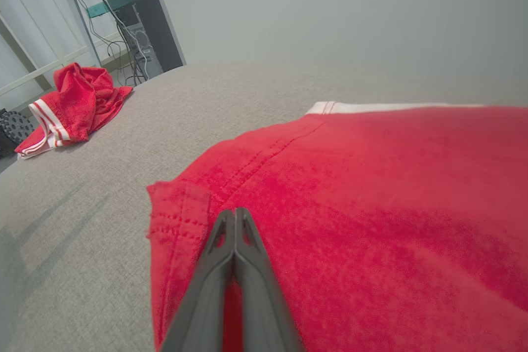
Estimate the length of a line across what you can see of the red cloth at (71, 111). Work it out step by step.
Physical span ≈ 16.3 cm
Opposite edges: (39, 153), (104, 68)
Span in pixels = sqrt((104 - 39)^2 + (153 - 68)^2) = 107 px
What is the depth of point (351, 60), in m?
0.55
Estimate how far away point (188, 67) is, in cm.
48.5
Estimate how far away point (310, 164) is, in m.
0.11
